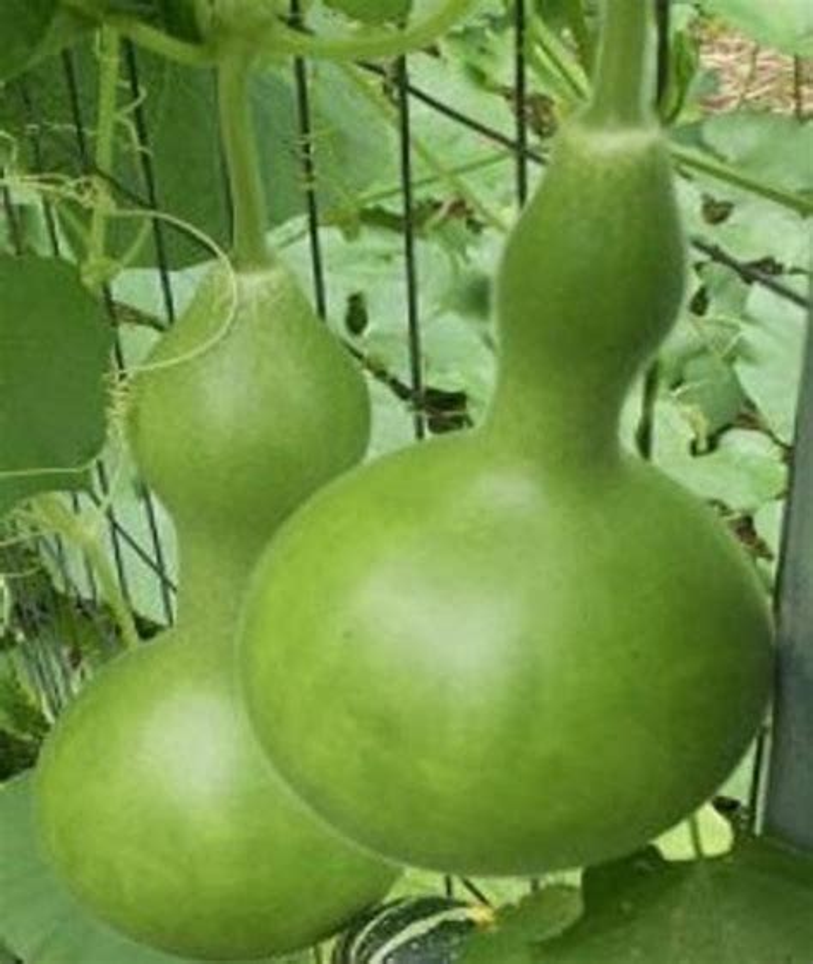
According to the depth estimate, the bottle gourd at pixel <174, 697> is 1.32 metres from the camera.
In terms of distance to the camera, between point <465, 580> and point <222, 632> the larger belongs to point <222, 632>.
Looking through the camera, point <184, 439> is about 1.25 metres away.
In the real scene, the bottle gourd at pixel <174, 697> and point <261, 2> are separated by 0.26 metres, point to point.
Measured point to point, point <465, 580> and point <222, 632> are 0.31 metres apart.
